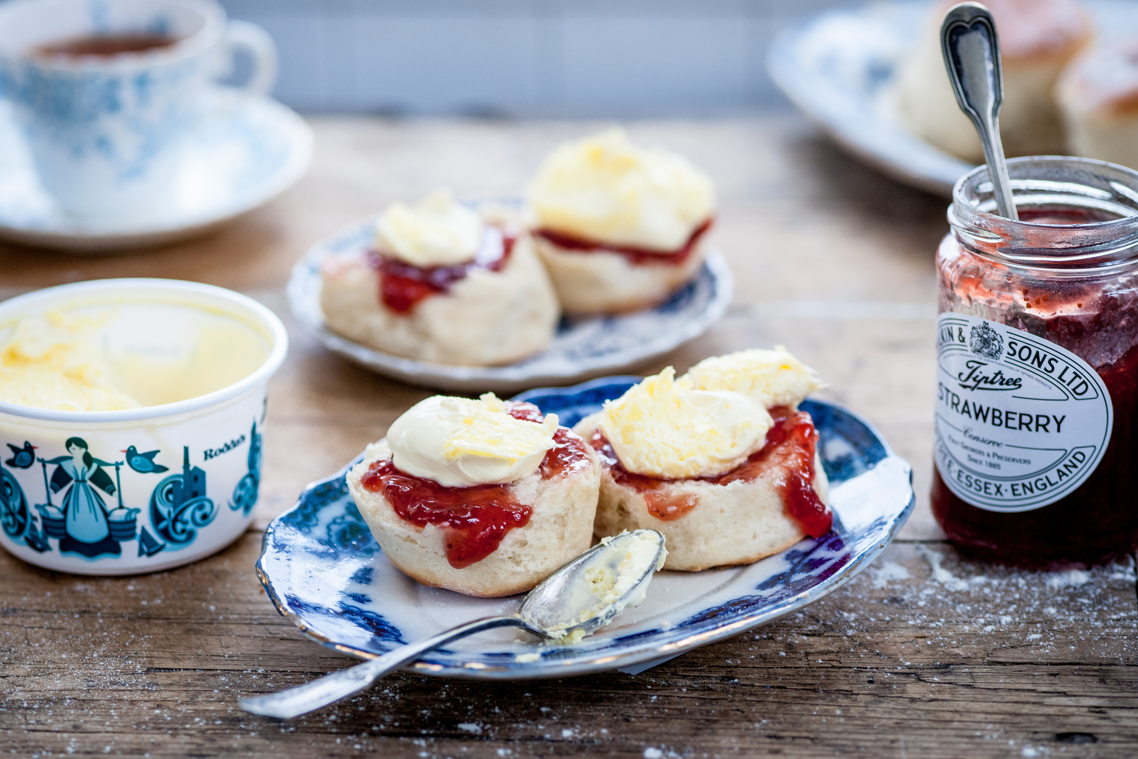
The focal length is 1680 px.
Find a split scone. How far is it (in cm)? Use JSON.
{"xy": [715, 461], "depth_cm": 49.1}
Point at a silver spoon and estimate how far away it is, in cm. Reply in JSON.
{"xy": [534, 616], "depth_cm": 46.2}
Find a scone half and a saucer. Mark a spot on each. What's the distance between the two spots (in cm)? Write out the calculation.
Scone half: at (513, 550), depth ≈ 47.3 cm
Saucer: at (644, 636), depth ≈ 45.5 cm
Gap across the image ≈ 4.2 cm
Depth gap = 47.3 − 45.5 = 1.8 cm
Distance = √(gap across the image² + depth gap²) = √(4.2² + 1.8²) = 4.6 cm
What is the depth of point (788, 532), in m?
0.494
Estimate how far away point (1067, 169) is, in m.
0.517
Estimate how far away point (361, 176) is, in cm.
85.8
